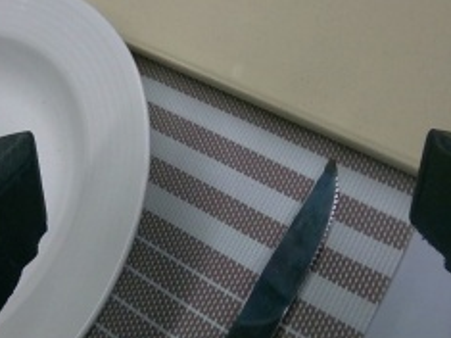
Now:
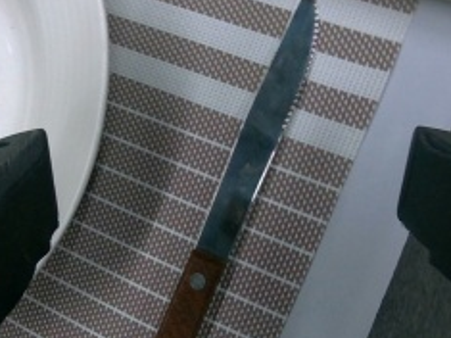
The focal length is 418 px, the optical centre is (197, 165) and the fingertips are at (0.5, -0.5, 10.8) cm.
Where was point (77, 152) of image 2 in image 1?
[99, 277]
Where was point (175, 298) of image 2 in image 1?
out of view
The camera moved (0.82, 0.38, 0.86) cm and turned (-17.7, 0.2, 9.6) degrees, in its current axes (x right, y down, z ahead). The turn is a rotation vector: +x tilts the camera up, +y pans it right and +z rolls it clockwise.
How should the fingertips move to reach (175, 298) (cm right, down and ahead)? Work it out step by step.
In image 1: out of view, so can't triangulate
Estimated depth ≈ 15.9 cm
Right of the camera = (x − centre x) × depth ÷ focal length = (175 − 197) × 15.9 ÷ 418 = -0.8 cm
Down from the camera = (y − centre y) × depth ÷ focal length = (298 − 165) × 15.9 ÷ 418 = 5.1 cm
From the fingertips = (right, down, depth) − fingertips = (-0.8, 5.1, 15.9) − (0.5, -0.5, 10.8) = (-1.3, 5.6, 5.1) cm
Between the fingers? no
